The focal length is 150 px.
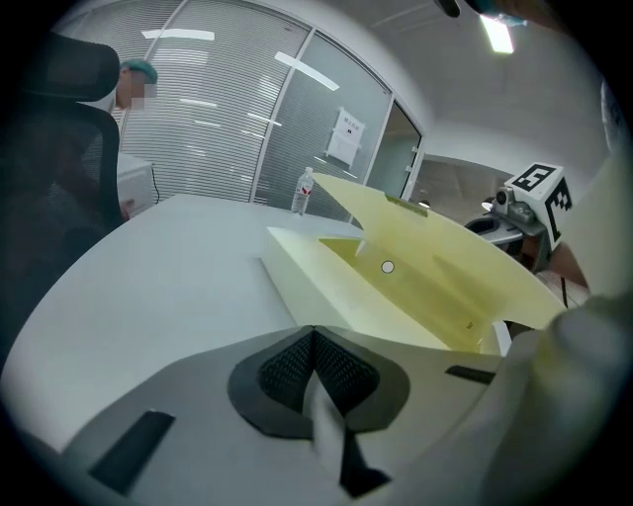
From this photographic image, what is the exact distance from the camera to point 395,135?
1.450m

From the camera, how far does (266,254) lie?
0.210 m

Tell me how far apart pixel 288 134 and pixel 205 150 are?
1.956 feet

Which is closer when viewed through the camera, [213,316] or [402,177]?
[213,316]

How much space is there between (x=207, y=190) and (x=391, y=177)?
2.033 meters

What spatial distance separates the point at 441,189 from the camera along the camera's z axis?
301.8 centimetres

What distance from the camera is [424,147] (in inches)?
64.39

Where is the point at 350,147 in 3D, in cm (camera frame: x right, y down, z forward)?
(33.5, -98.4, 119.2)

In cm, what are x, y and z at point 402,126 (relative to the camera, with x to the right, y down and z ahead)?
(112.6, -163.5, 140.8)

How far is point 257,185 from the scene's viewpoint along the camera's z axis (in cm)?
102.1

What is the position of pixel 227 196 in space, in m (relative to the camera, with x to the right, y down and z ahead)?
(-0.623, -0.416, 0.950)

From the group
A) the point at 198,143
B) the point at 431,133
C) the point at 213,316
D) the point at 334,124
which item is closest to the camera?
the point at 213,316

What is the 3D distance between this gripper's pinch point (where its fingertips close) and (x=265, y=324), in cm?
5.7

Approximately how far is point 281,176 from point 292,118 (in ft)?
1.509

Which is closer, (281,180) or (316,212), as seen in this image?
(281,180)

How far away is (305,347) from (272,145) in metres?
1.228

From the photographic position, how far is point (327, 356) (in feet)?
0.276

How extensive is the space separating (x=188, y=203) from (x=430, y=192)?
481.1cm

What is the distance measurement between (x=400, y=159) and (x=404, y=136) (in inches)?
12.70

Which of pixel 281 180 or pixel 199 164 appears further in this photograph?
pixel 281 180

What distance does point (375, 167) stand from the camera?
154.1 centimetres

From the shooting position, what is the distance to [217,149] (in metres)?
0.765

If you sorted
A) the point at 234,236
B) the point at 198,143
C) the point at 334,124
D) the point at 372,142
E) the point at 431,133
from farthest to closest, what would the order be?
the point at 431,133 > the point at 372,142 > the point at 334,124 > the point at 198,143 > the point at 234,236

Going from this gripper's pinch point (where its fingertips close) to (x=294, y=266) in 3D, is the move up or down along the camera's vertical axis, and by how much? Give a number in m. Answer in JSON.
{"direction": "up", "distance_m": 0.040}

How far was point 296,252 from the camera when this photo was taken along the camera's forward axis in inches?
6.43

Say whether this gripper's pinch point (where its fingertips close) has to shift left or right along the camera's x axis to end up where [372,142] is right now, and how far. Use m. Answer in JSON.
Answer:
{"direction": "right", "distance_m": 0.581}

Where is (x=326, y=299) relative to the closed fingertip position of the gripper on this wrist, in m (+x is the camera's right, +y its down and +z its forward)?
(0.002, -0.015, 0.011)
